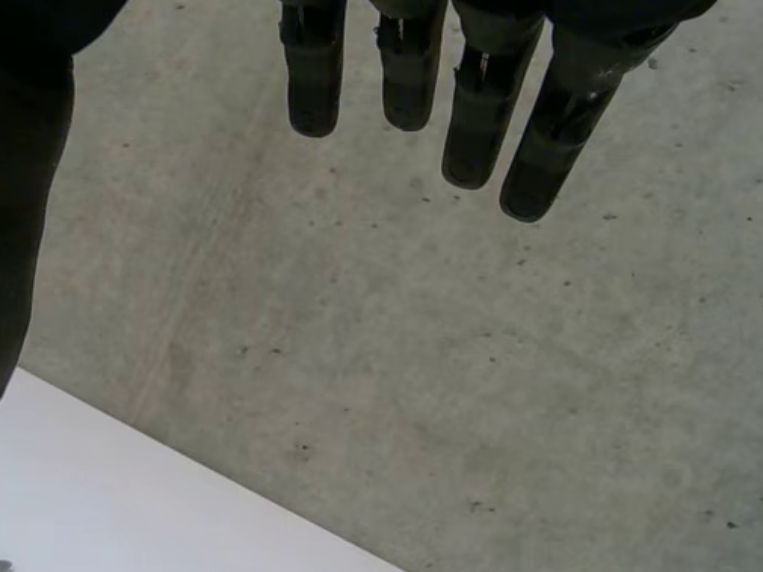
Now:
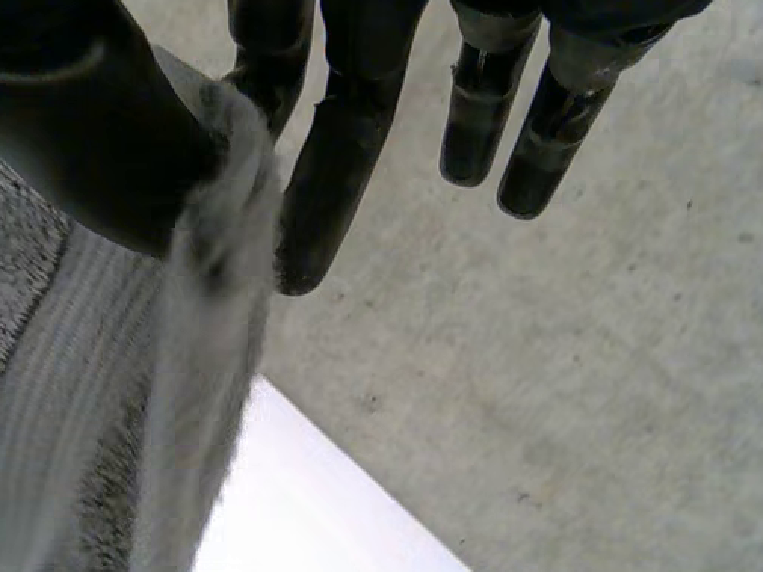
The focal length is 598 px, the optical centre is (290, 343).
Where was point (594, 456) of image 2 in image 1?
[531, 449]
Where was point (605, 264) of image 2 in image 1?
[496, 264]
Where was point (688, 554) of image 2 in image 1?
[633, 517]
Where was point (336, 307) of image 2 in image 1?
[241, 362]
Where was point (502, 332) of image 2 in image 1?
[416, 350]
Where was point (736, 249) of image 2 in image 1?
[606, 228]
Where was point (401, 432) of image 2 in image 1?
[340, 473]
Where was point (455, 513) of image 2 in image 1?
[414, 540]
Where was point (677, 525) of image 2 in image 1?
[618, 493]
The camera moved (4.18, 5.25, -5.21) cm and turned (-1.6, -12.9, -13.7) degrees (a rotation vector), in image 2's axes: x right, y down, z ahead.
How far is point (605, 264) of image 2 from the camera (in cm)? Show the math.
In image 1: (496, 264)
Lens distortion: small
Without the rotation = (496, 264) rotated by (1.6, 12.9, 13.7) degrees = (679, 311)
Shift in x = 679 - 605 = 74 px
Pixels from centre = 679 - 290 = 389 px
Depth = (focal length × move right - pixels from centre × move ahead) / shift = (598 × 4.18 - 389 × (-5.21)) / 74 = (2499.64 - (-2026.69)) / 74 = 4526.33 / 74 = 61.2 cm
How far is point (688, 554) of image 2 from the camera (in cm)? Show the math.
In image 1: (633, 517)
Lens distortion: small
Without the rotation = (633, 517) rotated by (1.6, 12.9, 13.7) degrees = (774, 632)
Shift in x = 774 - 688 = 86 px
Pixels from centre = 774 - 290 = 484 px
Depth = (focal length × move right - pixels from centre × move ahead) / shift = (598 × 4.18 - 484 × (-5.21)) / 86 = (2499.64 - (-2521.64)) / 86 = 5021.28 / 86 = 58.4 cm
